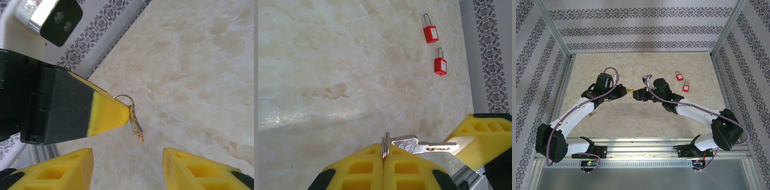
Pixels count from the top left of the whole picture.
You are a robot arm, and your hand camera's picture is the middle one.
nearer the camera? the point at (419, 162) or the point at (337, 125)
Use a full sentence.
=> Comparing the point at (419, 162) with the point at (337, 125), the nearer to the camera is the point at (419, 162).
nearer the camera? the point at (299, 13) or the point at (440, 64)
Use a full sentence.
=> Comparing the point at (299, 13) with the point at (440, 64), the nearer to the camera is the point at (299, 13).
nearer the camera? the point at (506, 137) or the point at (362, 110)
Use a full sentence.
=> Comparing the point at (506, 137) with the point at (362, 110), the nearer to the camera is the point at (506, 137).
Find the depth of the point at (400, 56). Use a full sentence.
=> From where the picture was taken, the point at (400, 56) is about 38.0 centimetres away.
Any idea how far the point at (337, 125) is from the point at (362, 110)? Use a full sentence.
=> The actual distance between the point at (337, 125) and the point at (362, 110) is close to 5.5 centimetres.
